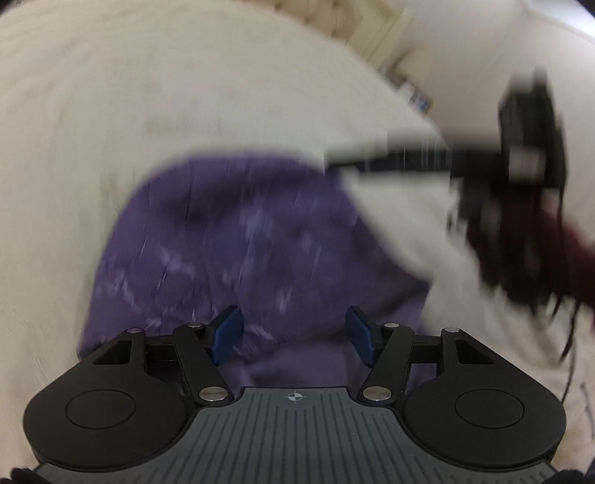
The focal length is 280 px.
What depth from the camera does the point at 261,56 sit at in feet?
1.398

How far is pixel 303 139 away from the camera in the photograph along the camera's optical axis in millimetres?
302

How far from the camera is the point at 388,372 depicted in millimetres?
72

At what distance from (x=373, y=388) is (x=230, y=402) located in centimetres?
3.8

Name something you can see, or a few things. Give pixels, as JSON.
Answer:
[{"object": "cream bedspread", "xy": [148, 111]}, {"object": "purple patterned garment", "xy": [242, 242]}]

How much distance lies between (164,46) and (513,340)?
666mm

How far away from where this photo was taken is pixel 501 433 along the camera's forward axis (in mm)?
40

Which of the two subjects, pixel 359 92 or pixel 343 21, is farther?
pixel 343 21

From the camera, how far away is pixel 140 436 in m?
0.045

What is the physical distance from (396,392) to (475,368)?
1.10 inches

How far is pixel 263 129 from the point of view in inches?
10.84

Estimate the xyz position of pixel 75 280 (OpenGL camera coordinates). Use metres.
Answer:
(-0.131, -0.016, -0.127)

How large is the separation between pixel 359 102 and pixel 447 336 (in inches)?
21.46

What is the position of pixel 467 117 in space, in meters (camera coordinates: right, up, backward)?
(1.177, 0.927, -1.469)

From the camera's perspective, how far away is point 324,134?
33.5 centimetres

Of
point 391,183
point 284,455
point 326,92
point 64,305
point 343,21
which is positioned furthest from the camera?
point 343,21

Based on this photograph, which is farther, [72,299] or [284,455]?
[72,299]

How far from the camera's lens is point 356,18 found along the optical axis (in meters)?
0.971
